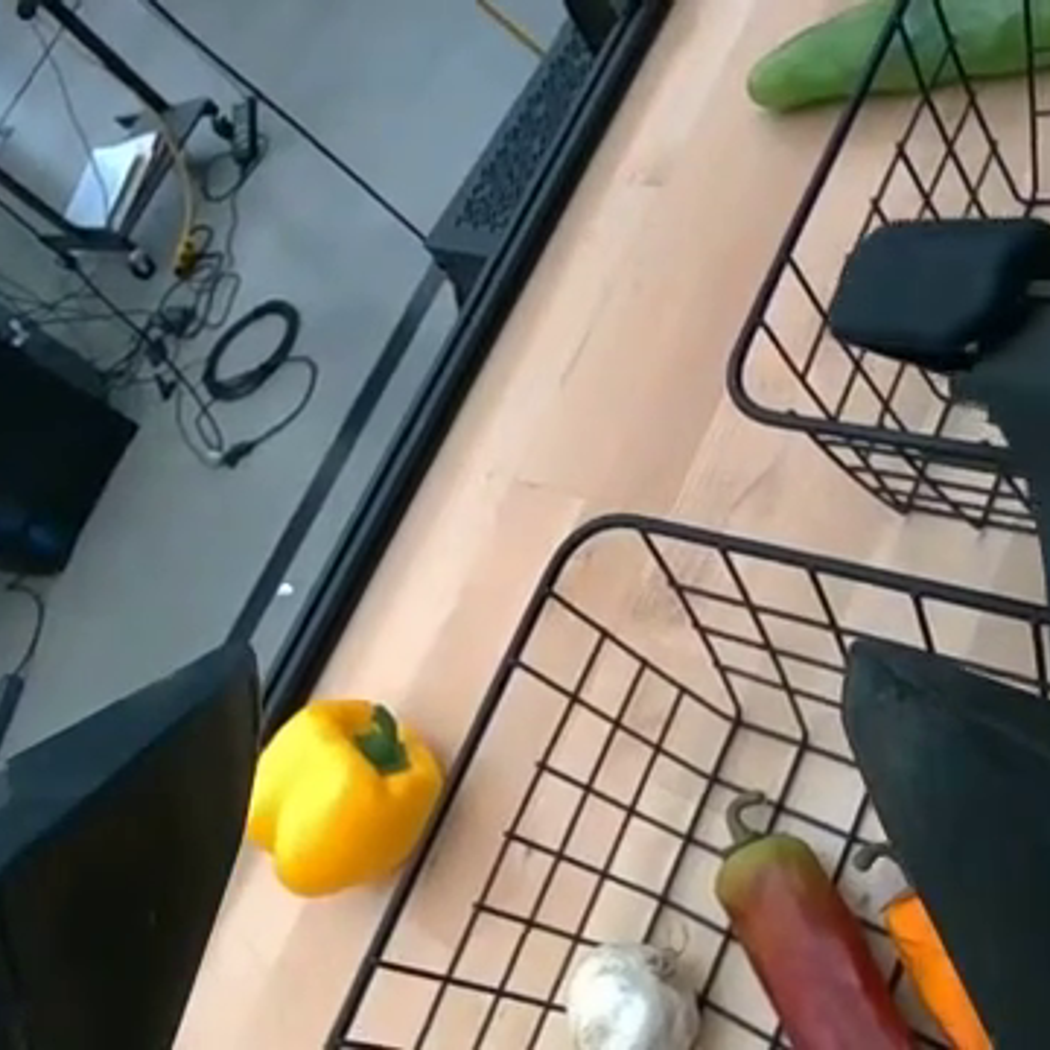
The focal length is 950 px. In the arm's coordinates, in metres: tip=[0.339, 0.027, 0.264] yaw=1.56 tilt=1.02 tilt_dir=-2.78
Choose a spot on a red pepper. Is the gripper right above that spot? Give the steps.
Red pepper: pixel (800, 931)
Where the gripper would land: (917, 978)
Gap right in the image ≈ -0.027 m
Gap up in the image ≈ 0.012 m
Image right, in the arm's axes = (cos(yaw), sin(yaw)) = (cos(1.56), sin(1.56)) = (0.011, 1.000)
Image up, in the arm's axes = (-sin(yaw), cos(yaw)) = (-1.000, 0.011)
Move = gap right × image right + gap up × image up = -0.027 × (0.011, 1.000) + 0.012 × (-1.000, 0.011) = (-0.012, -0.027) m
New position = tip + move = (0.339, 0.027) + (-0.012, -0.027) = (0.327, 0.000) m
Length of the move = √((-0.012)² + (-0.027)²) = 0.030 m
Lined up (within 0.02 m)? 0.030 ≥ 0.02, so no
